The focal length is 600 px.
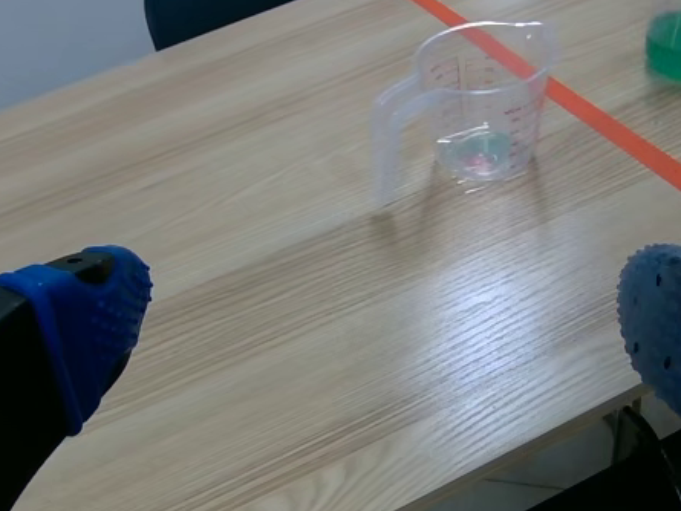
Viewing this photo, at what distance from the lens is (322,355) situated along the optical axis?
36.1 centimetres

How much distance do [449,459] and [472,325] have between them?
8.4cm

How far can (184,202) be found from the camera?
48.6 cm

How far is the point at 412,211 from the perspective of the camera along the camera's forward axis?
430mm

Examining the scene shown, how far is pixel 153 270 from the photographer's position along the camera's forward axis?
439 millimetres

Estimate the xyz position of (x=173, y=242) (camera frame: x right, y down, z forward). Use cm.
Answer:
(-12.6, -1.0, 45.6)

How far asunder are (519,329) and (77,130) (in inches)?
18.75

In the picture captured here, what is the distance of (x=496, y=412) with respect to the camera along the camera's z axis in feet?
1.03

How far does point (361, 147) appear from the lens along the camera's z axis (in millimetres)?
493

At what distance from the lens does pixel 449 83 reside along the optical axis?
449 mm

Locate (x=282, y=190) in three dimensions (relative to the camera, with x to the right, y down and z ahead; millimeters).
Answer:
(-46, -51, 474)

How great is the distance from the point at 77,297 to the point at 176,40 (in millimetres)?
681

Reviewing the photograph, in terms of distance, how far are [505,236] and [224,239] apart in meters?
0.20

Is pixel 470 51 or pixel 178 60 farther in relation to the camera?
pixel 178 60

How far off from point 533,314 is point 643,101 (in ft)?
0.75

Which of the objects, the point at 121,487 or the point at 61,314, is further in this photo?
the point at 121,487

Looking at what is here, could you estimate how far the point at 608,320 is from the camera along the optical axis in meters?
0.34

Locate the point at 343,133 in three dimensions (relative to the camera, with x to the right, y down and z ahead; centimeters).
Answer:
(0.2, -10.4, 51.1)

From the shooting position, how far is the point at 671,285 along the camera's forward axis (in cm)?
9.5

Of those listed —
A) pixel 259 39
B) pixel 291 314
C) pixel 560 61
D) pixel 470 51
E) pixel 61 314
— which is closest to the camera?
pixel 61 314

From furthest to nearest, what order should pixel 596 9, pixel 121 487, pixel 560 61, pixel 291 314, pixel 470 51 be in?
pixel 596 9
pixel 560 61
pixel 470 51
pixel 291 314
pixel 121 487

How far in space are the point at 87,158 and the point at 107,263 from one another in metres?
0.51

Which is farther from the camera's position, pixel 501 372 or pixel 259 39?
pixel 259 39
